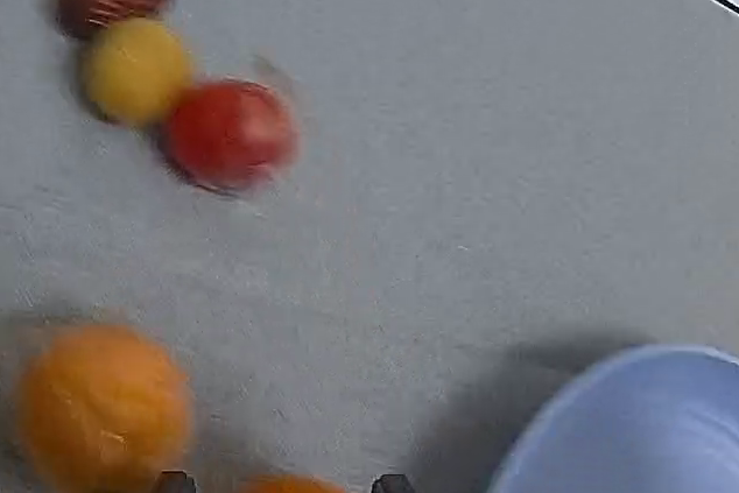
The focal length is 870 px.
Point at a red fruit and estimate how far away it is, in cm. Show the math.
Location: (230, 135)
Edges: (187, 177), (274, 90)
Span in the image = sqrt((274 - 187)^2 + (177 - 90)^2) = 123 px
Real span ≈ 3.2 cm
Depth = focal length * real span / span in the image = 870 * 3.2 / 123 = 22.6 cm
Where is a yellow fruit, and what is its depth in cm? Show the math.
Location: (136, 68)
Edges: (97, 111), (173, 30)
Span in the image = sqrt((173 - 97)^2 + (111 - 30)^2) = 111 px
Real span ≈ 2.9 cm
Depth = focal length * real span / span in the image = 870 * 2.9 / 111 = 22.7 cm
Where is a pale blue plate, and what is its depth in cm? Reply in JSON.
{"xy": [676, 438], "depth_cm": 25.8}
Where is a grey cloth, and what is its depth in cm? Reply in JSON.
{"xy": [548, 159], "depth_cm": 28.6}
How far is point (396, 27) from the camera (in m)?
0.278
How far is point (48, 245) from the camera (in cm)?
20.8
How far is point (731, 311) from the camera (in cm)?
30.1
